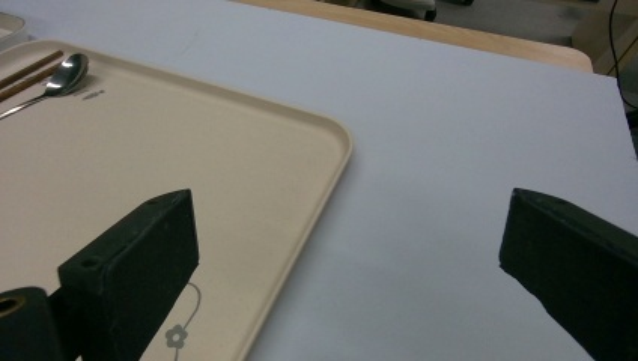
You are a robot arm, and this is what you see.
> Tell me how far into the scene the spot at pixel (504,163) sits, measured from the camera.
25 centimetres.
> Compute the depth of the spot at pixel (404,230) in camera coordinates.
It's roughly 22 centimetres from the lens.
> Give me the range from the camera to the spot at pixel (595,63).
I'd say 127 centimetres.
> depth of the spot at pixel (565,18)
It's about 171 centimetres away.
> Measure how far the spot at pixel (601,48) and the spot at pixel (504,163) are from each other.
roughly 147 centimetres
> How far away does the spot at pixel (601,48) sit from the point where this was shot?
Approximately 126 centimetres.
